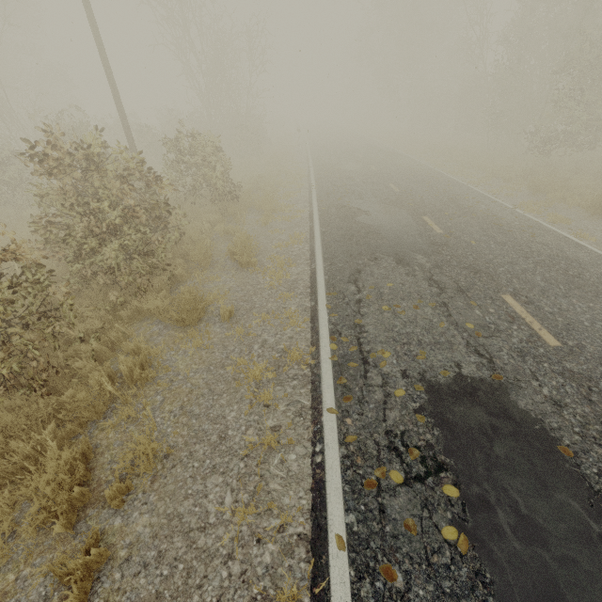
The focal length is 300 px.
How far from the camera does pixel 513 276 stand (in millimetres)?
6648

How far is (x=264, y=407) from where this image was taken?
169 inches

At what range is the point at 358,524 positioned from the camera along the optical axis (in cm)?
294

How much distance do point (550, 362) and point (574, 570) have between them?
275 cm

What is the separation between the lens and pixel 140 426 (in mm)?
4121

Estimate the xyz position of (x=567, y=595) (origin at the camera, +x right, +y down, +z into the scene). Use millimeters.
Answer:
(2137, 2363, 2412)

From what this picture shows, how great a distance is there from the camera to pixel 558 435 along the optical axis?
3516mm

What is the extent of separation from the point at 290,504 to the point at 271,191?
13203 millimetres

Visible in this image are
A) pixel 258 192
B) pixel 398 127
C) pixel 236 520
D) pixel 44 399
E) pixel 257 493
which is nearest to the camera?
pixel 236 520

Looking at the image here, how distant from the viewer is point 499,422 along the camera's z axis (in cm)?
370

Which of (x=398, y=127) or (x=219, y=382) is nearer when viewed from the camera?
(x=219, y=382)

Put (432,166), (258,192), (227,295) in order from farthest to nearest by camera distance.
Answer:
1. (432,166)
2. (258,192)
3. (227,295)

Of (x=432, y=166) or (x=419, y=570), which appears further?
(x=432, y=166)

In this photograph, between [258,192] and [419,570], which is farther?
[258,192]

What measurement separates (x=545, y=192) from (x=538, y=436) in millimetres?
13998

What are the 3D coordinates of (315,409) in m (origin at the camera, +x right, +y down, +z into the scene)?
(0.20, 1.49, 4.14)

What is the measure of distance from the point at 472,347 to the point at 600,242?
7.47m

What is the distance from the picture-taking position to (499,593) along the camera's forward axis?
246cm

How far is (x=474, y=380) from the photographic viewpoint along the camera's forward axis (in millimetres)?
4258

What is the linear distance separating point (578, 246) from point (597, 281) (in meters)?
2.20

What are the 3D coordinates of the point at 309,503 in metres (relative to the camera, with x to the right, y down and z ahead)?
(0.10, 2.16, 3.21)

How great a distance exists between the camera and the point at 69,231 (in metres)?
6.21
